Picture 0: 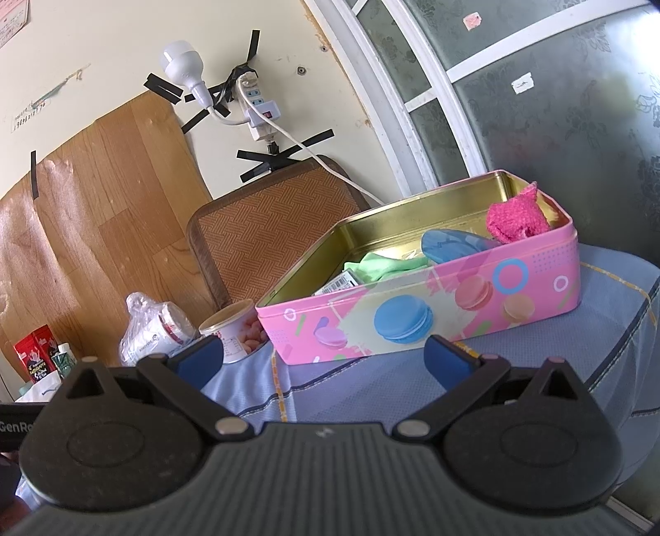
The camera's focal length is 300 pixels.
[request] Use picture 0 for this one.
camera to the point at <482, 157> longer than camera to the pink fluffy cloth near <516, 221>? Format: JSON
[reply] {"value": true}
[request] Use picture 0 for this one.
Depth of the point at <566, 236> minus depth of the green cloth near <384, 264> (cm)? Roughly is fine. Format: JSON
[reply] {"value_cm": -16}
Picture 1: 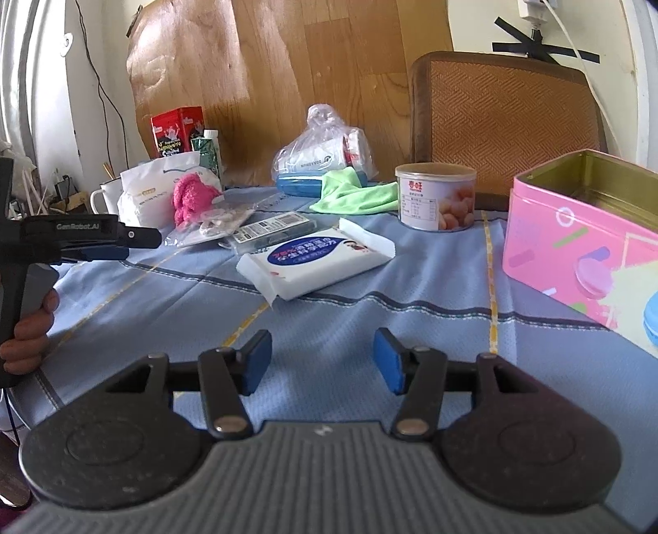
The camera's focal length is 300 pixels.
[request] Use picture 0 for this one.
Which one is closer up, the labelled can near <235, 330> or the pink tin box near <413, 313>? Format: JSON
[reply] {"value": "pink tin box"}
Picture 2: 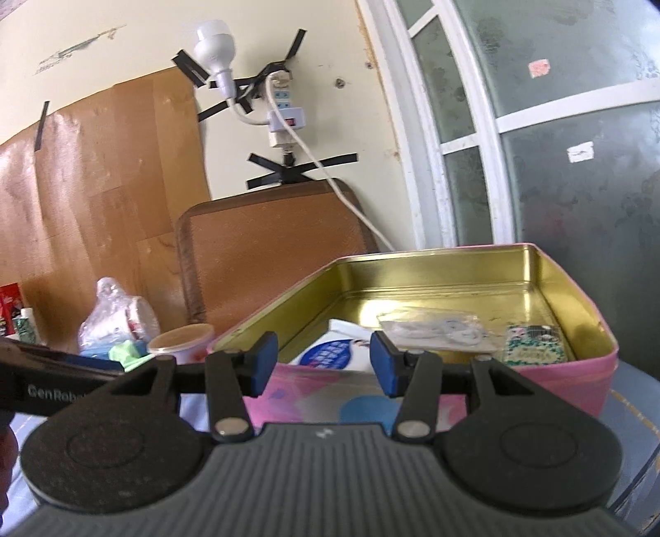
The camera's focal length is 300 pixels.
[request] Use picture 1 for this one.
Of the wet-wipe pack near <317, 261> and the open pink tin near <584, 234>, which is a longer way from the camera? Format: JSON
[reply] {"value": "wet-wipe pack"}
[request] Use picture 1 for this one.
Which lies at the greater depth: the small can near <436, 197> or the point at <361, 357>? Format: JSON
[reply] {"value": "small can near <436, 197>"}
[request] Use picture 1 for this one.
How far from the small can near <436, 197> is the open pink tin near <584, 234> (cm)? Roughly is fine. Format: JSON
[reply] {"value_cm": 14}
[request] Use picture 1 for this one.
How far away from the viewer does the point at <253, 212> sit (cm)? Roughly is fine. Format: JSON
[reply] {"value_cm": 38}
